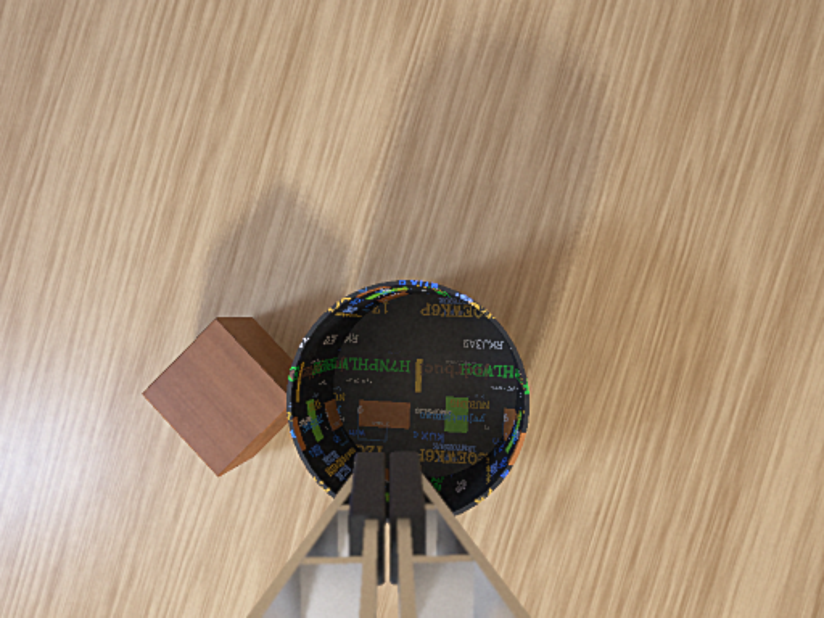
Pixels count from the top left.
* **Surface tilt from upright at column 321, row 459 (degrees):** 0
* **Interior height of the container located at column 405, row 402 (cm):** 5
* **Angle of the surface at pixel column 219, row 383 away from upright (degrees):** 90
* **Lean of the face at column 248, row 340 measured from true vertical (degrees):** 1
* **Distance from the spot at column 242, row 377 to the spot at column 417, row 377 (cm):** 6
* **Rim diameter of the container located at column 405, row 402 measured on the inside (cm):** 7
